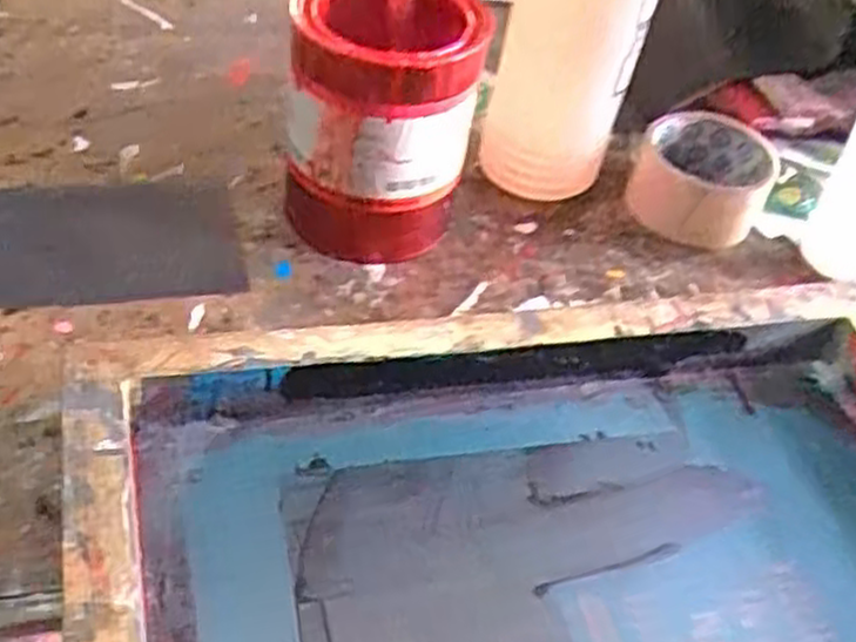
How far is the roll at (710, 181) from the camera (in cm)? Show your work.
Edges: (637, 149), (762, 209)
True size ≈ 9.2 cm
Size in the image = √((762 − 637)² + (209 − 149)²) = 139 px
Focal length ≈ 910 px
Depth = focal length × true size ÷ size in the image = 910 × 9.2 ÷ 139 = 60.2 cm
